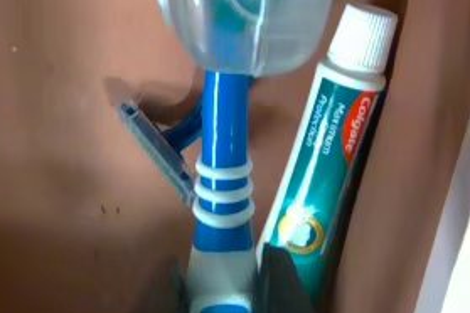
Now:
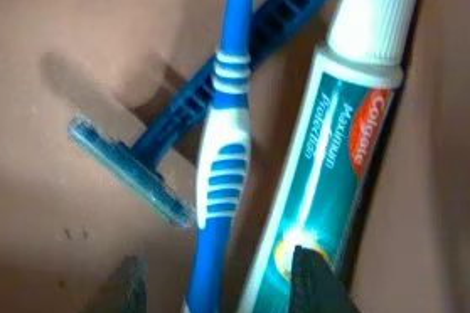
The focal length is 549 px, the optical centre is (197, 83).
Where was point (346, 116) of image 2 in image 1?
[340, 113]
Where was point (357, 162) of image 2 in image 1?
[348, 150]
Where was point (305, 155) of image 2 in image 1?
[306, 144]
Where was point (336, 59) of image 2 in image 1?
[333, 68]
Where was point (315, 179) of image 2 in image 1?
[314, 164]
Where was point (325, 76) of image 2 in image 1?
[325, 80]
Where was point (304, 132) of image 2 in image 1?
[306, 124]
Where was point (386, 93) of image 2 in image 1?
[372, 95]
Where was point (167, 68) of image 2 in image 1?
[196, 74]
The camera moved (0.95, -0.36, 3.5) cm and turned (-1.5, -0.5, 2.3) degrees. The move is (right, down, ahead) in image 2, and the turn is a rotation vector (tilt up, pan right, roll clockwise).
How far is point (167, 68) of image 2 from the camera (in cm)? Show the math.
Match in image 1: (196, 74)
Lens distortion: small
With the camera's turn undone = (196, 74) rotated by (1.5, 0.5, -2.3) degrees = (200, 60)
Shift in x = 200 − 167 = 33 px
Pixels from centre = 200 − 197 = 3 px
Depth = (focal length × move right − pixels from centre × move ahead) / shift = (549 × 0.95 − 3 × 3.5) / 33 = (521.55 − 10.5) / 33 = 511.05 / 33 = 15.5 cm
